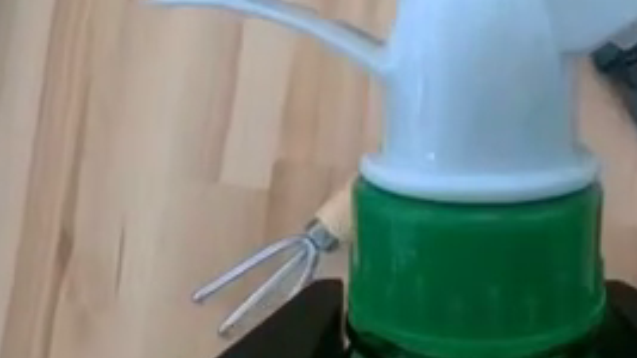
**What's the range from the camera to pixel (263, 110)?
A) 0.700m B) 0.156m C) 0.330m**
C

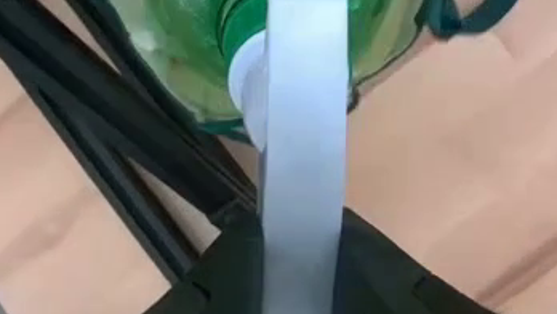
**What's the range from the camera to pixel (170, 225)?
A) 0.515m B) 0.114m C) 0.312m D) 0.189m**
C

